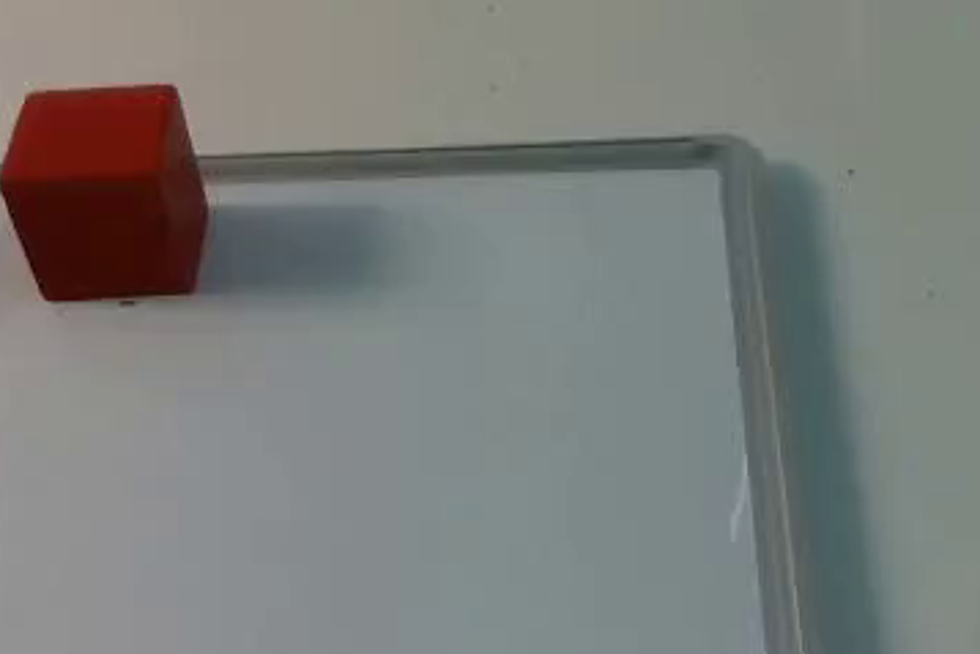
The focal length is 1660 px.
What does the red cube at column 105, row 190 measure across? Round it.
6 centimeters
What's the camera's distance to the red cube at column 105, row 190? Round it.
52 centimeters
